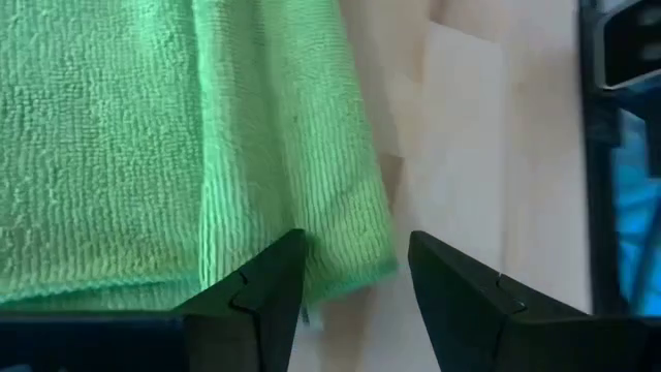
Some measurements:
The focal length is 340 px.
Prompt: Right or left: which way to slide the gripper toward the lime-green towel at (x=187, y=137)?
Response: Left, no doubt.

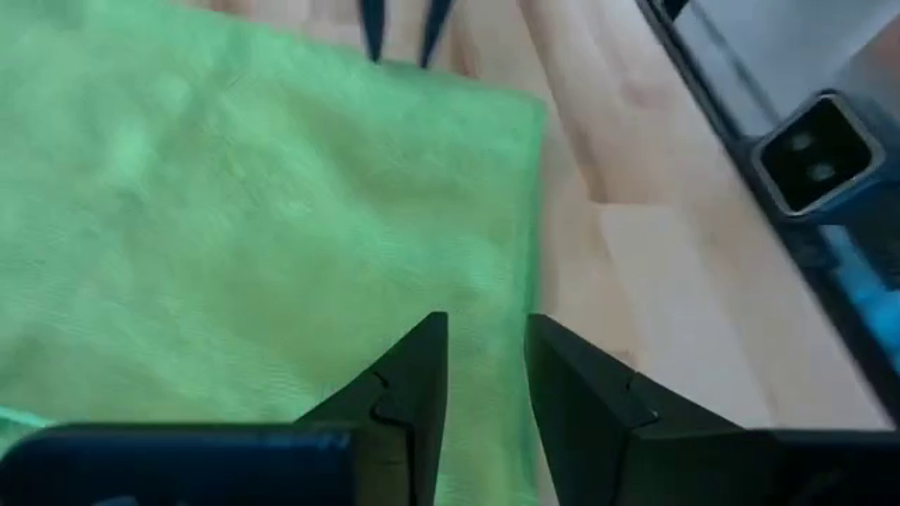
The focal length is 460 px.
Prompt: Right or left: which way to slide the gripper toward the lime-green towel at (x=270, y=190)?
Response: Left, no doubt.

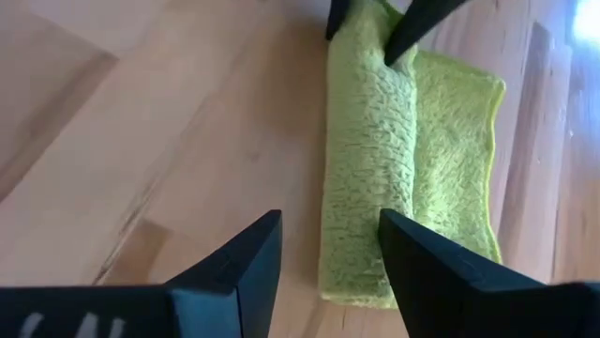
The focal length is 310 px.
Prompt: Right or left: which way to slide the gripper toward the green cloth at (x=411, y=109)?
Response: Right, no doubt.

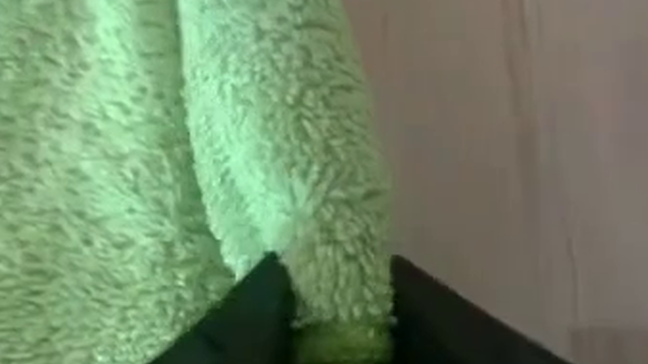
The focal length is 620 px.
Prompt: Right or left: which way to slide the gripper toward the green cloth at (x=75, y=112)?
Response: Left, no doubt.

